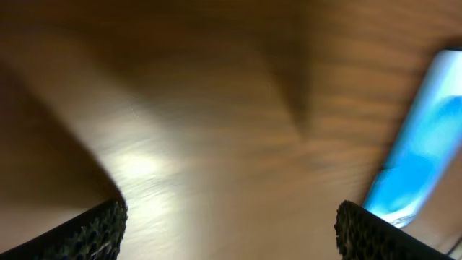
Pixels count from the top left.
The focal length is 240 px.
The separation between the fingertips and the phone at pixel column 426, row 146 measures 16.4 centimeters.
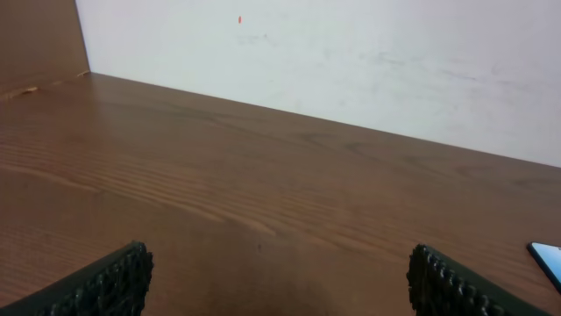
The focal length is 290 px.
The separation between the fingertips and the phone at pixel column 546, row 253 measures 42.0 centimeters.
